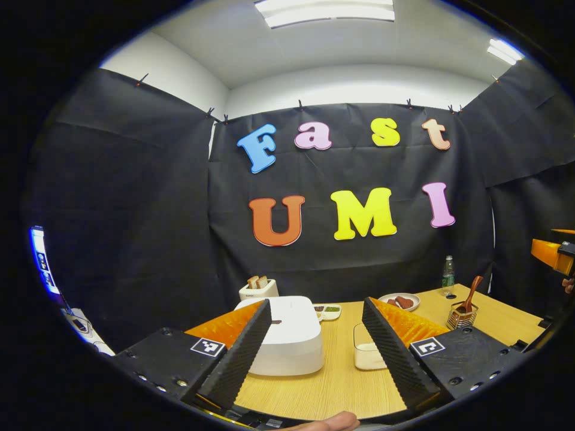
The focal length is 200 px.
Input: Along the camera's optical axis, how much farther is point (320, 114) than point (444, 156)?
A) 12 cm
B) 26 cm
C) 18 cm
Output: B)
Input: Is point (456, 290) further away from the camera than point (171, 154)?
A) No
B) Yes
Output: A)
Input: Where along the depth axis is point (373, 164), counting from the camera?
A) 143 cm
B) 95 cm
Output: B)
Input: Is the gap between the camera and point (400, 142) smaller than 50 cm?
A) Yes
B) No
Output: B)
